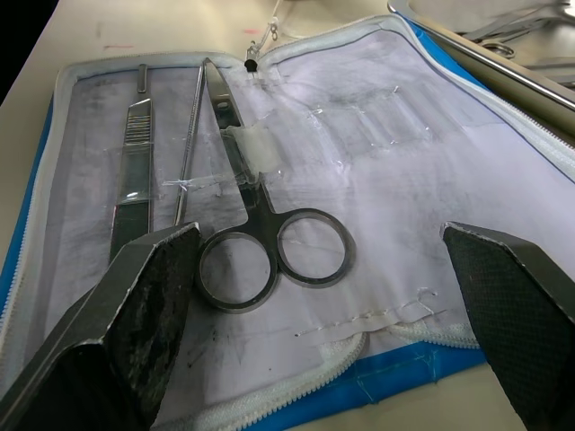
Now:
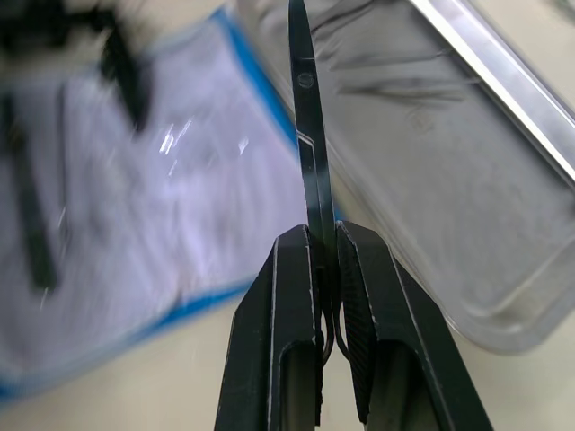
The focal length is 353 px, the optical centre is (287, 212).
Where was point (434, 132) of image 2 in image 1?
out of view
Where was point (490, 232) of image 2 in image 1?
out of view
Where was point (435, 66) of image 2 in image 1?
out of view
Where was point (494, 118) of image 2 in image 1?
out of view
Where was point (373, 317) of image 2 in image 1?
on the gripper
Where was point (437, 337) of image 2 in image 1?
on the gripper
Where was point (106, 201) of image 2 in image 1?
[257, 141]
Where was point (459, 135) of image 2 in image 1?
out of view
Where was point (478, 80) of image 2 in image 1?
out of view
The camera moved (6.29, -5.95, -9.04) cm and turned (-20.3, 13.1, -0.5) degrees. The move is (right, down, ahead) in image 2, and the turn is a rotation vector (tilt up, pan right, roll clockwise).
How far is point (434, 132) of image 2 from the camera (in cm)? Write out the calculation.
Match in image 1: out of view, so can't triangulate
Depth ~ 26.3 cm
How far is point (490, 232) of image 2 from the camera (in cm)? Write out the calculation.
Match in image 1: out of view, so can't triangulate
Depth ~ 24.5 cm
